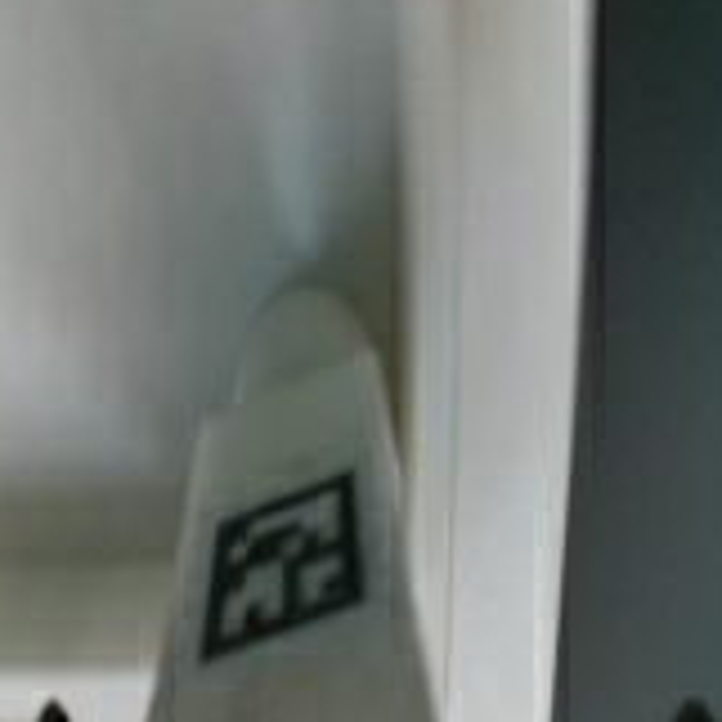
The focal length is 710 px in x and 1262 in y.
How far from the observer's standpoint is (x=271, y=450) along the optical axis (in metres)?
0.108

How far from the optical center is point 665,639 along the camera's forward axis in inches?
6.80

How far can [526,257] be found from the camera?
0.122m

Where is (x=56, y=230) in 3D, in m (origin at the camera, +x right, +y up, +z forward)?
(-0.061, 0.015, 0.141)

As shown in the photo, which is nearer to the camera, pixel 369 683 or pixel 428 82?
pixel 369 683

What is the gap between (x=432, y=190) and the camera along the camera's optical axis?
4.66 inches

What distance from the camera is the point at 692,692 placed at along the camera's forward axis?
176mm

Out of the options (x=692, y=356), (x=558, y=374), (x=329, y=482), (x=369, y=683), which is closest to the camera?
(x=369, y=683)

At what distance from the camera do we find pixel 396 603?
0.082 metres

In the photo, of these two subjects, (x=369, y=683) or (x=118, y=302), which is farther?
(x=118, y=302)

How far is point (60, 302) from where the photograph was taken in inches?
5.66

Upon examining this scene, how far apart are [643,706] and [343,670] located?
0.410 ft

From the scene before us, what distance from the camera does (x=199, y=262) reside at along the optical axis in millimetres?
144

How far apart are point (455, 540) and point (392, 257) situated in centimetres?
3.6

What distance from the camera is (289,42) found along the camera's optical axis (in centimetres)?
13.7

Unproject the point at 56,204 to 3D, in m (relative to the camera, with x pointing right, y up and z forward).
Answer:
(-0.061, 0.018, 0.140)

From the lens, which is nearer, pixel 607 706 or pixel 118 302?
pixel 118 302

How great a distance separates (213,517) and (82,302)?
0.197ft

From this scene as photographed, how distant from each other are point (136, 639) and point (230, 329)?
1.57 inches

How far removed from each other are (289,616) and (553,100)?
0.066 m

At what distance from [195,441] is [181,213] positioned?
1.12 inches

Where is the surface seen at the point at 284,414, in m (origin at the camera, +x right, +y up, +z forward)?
(-0.012, -0.005, 0.113)

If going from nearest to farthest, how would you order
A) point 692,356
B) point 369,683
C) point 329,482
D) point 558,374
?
point 369,683, point 329,482, point 558,374, point 692,356
